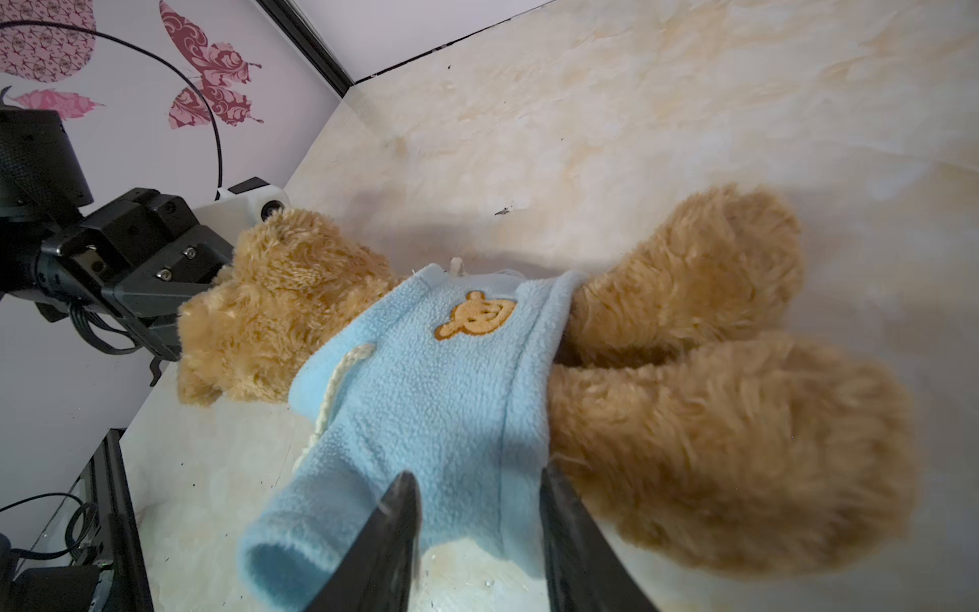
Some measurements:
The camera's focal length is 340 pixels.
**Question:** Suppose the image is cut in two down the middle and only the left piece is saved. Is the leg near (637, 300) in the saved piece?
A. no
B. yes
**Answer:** A

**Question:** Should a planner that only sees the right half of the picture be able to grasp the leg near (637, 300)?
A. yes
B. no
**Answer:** A

